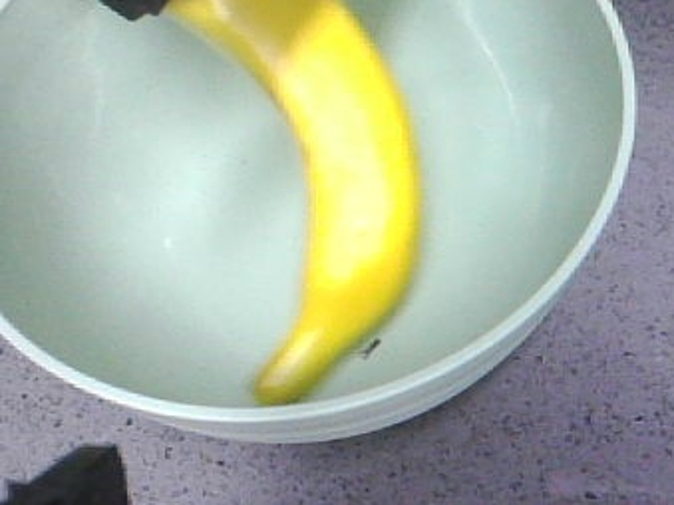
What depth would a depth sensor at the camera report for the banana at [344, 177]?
It's 30.6cm away.
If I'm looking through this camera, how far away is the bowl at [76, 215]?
31.8cm.
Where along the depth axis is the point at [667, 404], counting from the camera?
The depth is 31.4cm.
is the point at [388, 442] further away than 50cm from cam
Nope.
